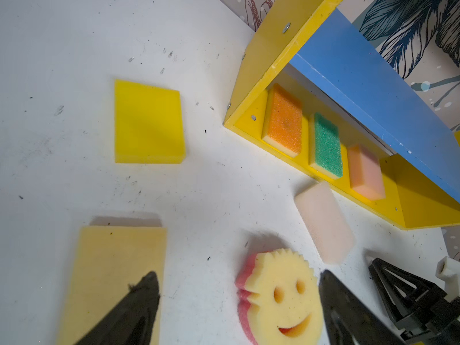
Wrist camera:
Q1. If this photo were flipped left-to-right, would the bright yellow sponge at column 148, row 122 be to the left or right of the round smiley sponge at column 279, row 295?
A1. right

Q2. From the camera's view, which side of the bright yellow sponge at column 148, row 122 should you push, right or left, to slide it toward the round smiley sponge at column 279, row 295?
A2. left

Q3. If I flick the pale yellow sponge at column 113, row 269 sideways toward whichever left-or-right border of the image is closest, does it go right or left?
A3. left

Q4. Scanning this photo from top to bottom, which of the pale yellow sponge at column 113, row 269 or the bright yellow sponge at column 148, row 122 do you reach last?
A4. the pale yellow sponge

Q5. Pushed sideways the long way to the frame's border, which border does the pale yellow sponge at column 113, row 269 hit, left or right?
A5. right

